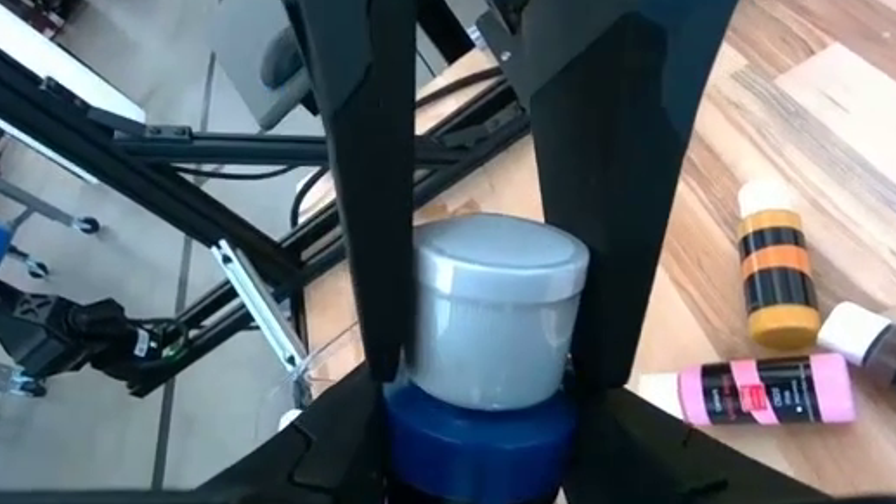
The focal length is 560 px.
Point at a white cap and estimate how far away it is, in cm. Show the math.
Pixel: (853, 326)
Endpoints: (840, 355), (865, 309)
Size in pixels = √((865 - 840)² + (355 - 309)²) = 52 px
Actual size ≈ 2.6 cm
Distance from the camera = focal length × actual size / size in pixels = 560 × 2.6 / 52 = 28.0 cm
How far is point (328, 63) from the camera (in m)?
0.07
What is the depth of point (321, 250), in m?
0.61
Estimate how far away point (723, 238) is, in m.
0.37
